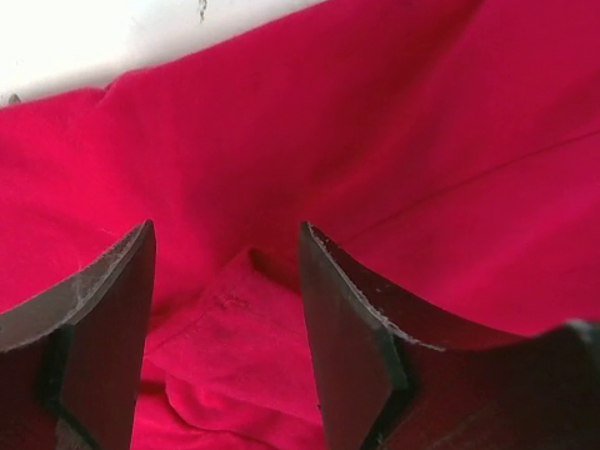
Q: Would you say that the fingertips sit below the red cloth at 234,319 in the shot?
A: Nope.
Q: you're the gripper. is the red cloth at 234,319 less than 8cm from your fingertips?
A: Yep.
